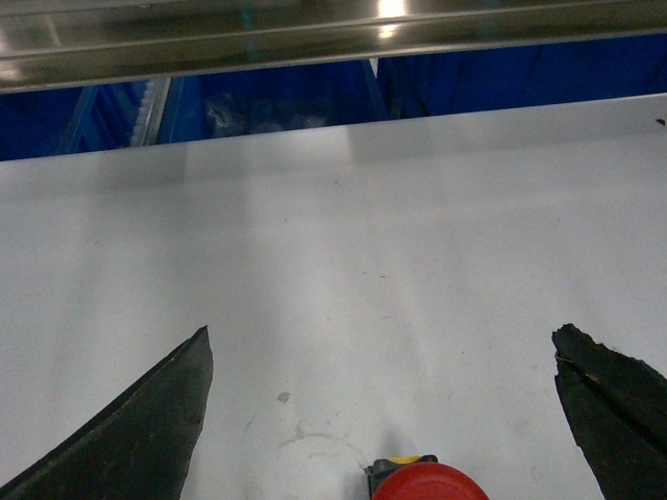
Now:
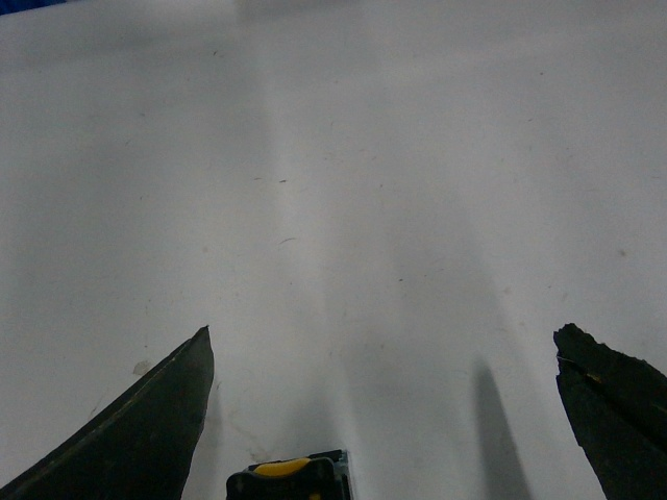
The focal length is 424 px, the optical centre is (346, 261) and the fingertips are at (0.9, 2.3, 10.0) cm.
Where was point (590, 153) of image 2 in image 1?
[591, 276]
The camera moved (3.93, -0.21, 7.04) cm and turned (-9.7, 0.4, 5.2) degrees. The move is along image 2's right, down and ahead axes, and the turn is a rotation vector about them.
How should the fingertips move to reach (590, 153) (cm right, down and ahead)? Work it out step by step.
In image 1: (591, 276)
Lens distortion: small
With the camera's turn undone = (591, 276) rotated by (9.7, -0.4, -5.2) degrees = (587, 182)
Shift in y = 182 - 153 = 29 px
Pixels from centre = 182 - 261 = -79 px
Depth = (focal length × move down - pixels from centre × move ahead) / shift = (424 × (-0.21) - (-79) × 7.04) / 29 = (-89.04 - (-556.16)) / 29 = 467.12 / 29 = 16.1 cm
Right of the camera = (x - centre x) × depth / focal length = (590 - 346) × 16.1 / 424 = 9.3 cm
Down from the camera = (y - centre y) × depth / focal length = (153 - 261) × 16.1 / 424 = -4.1 cm
Offset = (right, down, depth) - fingertips = (9.3, -4.1, 16.1) - (0.9, 2.3, 10.0) = (8.4, -6.4, 6.1) cm
Would closing now pinch that exact spot? no
